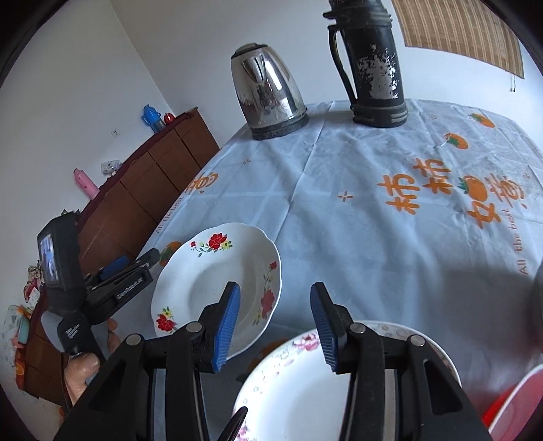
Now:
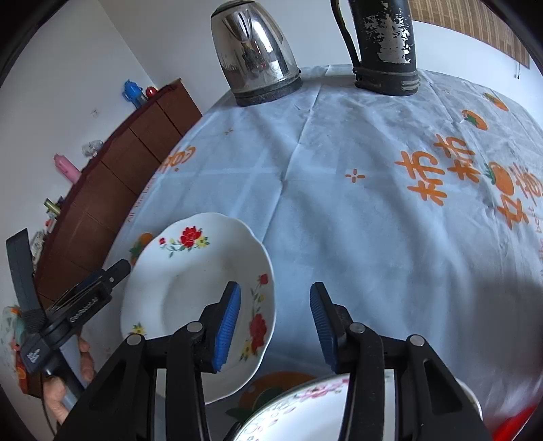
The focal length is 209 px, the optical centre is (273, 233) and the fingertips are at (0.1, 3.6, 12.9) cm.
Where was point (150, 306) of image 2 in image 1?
[179, 294]
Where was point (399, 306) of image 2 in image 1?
[375, 287]
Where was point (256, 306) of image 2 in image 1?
[267, 285]
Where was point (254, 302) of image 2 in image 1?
[265, 283]
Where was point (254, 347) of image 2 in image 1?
[264, 313]
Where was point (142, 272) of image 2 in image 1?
[173, 268]
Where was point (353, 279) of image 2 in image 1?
[339, 268]
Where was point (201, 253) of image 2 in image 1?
[225, 253]
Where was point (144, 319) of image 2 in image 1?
[172, 304]
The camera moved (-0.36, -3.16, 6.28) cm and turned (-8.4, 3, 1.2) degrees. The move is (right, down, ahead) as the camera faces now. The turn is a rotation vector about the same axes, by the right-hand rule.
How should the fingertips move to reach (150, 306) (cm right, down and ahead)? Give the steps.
Match in image 1: (179, 294)
Lens distortion: too large to triangulate
Depth by eye ≈ 18.9 cm
Right of the camera ≈ -13.4 cm
Down from the camera ≈ 8.0 cm
From the fingertips = (right, down, depth) - fingertips = (-13.4, 8.0, 18.9) - (0.1, 3.6, 12.9) = (-13.5, 4.4, 6.0) cm
Between the fingers? no
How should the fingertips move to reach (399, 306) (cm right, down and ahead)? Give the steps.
Match in image 1: (375, 287)
Lens distortion: too large to triangulate
Depth by eye ≈ 12.9 cm
Right of the camera ≈ 9.5 cm
Down from the camera ≈ 5.4 cm
From the fingertips = (right, down, depth) - fingertips = (9.5, 5.4, 12.9) - (0.1, 3.6, 12.9) = (9.4, 1.8, 0.0) cm
Between the fingers? no
